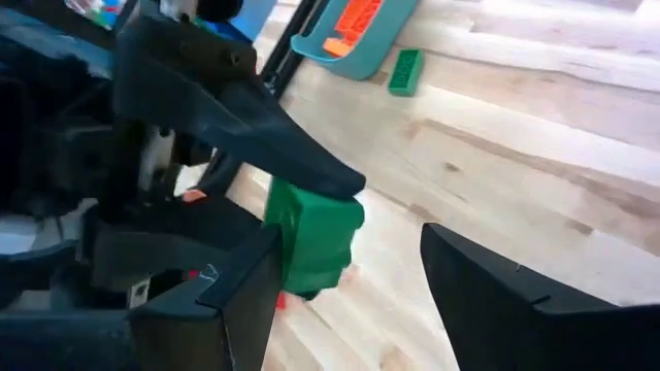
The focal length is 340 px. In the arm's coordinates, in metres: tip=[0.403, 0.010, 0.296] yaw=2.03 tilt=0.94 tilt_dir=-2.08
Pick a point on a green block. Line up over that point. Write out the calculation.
Green block: pixel (320, 221)
Where the gripper would land: (360, 239)
Error right in the image ≈ -0.003 m
Error up in the image ≈ 0.004 m
Image right, in the arm's axes = (cos(yaw), sin(yaw)) = (cos(2.03), sin(2.03)) = (-0.443, 0.896)
Image up, in the arm's axes = (-sin(yaw), cos(yaw)) = (-0.896, -0.443)
Move = error right * image right + error up * image up = -0.003 * (-0.443, 0.896) + 0.004 * (-0.896, -0.443) = (-0.002, -0.004) m
Goal = tip + move = (0.403, 0.010) + (-0.002, -0.004) = (0.401, 0.006) m
Length of the move = sqrt((-0.002)^2 + (-0.004)^2) = 0.004 m
Lined up before moving (within 0.02 m)? 0.004 < 0.02, so yes
